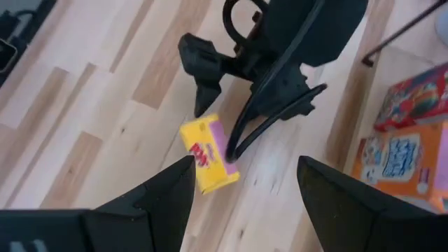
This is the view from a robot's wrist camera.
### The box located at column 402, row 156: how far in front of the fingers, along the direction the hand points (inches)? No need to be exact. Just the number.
4

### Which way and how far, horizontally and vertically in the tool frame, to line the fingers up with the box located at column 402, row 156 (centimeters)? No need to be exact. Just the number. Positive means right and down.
+17, +5

